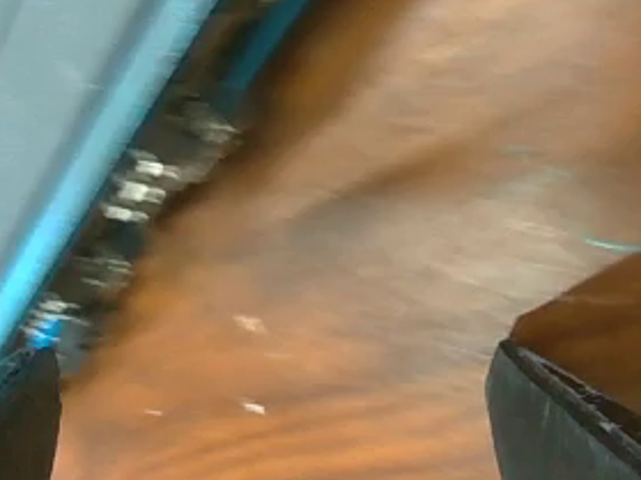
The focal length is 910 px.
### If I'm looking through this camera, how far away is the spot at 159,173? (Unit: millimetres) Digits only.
126

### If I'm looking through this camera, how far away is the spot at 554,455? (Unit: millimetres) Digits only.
118

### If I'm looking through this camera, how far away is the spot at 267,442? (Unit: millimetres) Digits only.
193

